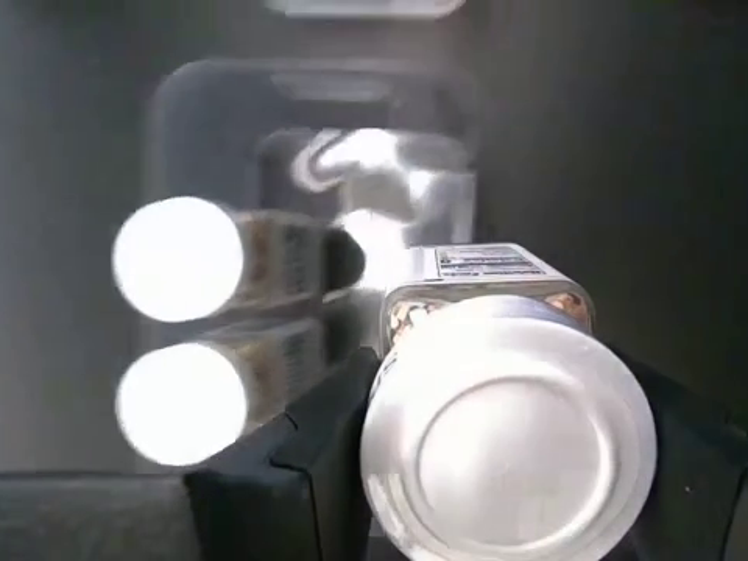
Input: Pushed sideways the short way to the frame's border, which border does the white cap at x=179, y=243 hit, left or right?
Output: Left.
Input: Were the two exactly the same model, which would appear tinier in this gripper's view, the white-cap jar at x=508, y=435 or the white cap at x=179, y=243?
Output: The white cap.
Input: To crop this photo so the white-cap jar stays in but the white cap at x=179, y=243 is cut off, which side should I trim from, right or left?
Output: Left.
